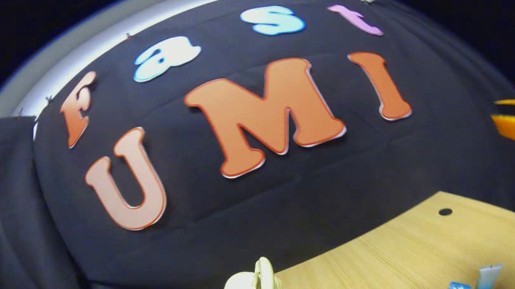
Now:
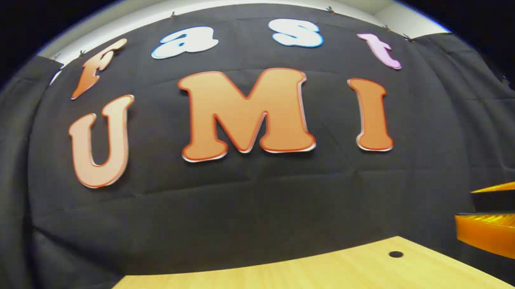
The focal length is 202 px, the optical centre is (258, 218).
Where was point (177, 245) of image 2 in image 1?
[244, 257]
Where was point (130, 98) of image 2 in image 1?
[139, 130]
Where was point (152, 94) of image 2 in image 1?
[160, 120]
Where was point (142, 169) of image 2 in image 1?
[183, 198]
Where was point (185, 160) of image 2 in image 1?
[226, 178]
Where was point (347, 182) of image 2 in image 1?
[384, 157]
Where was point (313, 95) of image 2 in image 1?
[323, 79]
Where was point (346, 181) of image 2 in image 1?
[382, 156]
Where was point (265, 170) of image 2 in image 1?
[307, 165]
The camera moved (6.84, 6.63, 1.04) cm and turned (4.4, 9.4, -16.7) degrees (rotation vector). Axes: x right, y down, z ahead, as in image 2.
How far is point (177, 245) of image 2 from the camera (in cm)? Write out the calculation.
Same point in image 1: (244, 257)
Lens distortion: too large to triangulate
Estimated depth ≈ 65.0 cm
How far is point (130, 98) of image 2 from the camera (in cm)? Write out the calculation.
Same point in image 1: (139, 130)
Lens distortion: too large to triangulate
Estimated depth ≈ 44.1 cm
